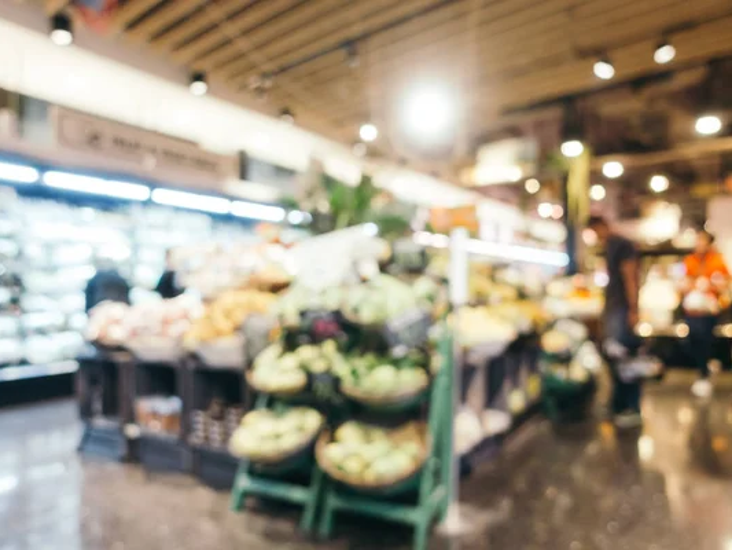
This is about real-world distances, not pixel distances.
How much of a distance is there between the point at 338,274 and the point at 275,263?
3.11 ft

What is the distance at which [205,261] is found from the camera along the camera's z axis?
13.8 ft

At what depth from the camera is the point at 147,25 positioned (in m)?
5.33

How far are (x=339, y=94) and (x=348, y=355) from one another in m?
4.78

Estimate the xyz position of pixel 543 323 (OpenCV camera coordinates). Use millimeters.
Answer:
(1738, 479, 5295)

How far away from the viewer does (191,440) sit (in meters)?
3.86

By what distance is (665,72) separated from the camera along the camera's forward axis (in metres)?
6.25

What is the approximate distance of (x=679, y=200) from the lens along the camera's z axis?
36.5 feet

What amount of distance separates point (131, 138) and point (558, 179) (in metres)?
7.47

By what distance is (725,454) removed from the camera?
445 cm

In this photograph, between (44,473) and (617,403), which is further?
(617,403)

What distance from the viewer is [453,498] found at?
124 inches

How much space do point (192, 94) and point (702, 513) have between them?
271 inches

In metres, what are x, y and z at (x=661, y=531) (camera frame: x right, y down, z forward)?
(1.65, 1.43, 3.02)

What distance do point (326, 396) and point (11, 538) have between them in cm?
183

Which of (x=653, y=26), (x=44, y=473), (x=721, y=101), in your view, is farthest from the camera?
(x=721, y=101)

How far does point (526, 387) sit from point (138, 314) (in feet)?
11.7

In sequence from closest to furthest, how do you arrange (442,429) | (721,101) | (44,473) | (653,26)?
(442,429) → (44,473) → (653,26) → (721,101)

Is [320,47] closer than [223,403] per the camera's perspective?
No

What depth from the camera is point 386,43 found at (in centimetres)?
541

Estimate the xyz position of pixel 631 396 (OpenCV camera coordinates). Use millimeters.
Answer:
(2724, 1250, 5547)

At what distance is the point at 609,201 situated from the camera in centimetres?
1276

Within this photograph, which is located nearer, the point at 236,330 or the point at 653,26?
the point at 236,330
